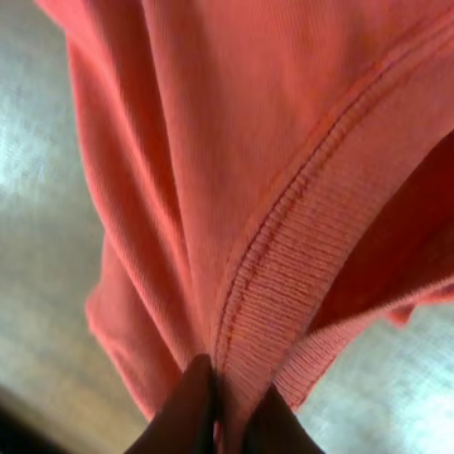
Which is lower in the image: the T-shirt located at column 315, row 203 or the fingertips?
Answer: The fingertips
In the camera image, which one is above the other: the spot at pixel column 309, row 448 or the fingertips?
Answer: The fingertips
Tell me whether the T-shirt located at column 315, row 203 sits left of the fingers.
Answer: Nope
